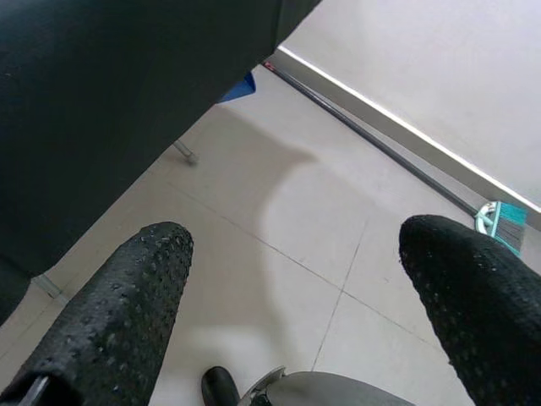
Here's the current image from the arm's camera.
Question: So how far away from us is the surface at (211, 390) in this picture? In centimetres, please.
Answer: Approx. 64.0 centimetres.

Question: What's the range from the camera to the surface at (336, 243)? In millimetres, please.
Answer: Approx. 937 millimetres.

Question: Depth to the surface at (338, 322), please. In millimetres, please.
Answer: Approx. 836 millimetres.

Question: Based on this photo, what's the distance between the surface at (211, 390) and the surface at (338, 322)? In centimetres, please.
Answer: Approx. 34.6 centimetres.

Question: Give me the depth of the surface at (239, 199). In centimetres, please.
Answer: Approx. 91.1 centimetres.

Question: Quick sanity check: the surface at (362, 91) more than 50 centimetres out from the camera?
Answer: Yes.

